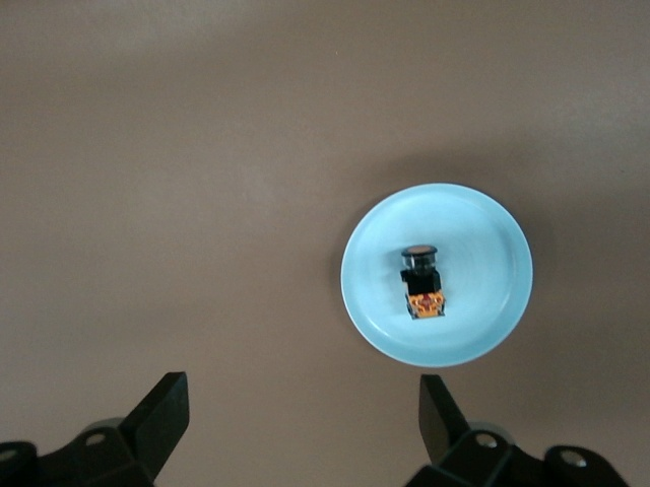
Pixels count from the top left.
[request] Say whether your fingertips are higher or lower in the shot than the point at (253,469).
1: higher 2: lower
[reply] 1
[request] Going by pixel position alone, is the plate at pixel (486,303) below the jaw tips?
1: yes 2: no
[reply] 2
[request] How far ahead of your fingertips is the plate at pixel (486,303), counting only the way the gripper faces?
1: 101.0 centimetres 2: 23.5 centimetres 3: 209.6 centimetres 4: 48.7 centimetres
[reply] 2
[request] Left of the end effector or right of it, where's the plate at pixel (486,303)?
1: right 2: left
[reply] 1
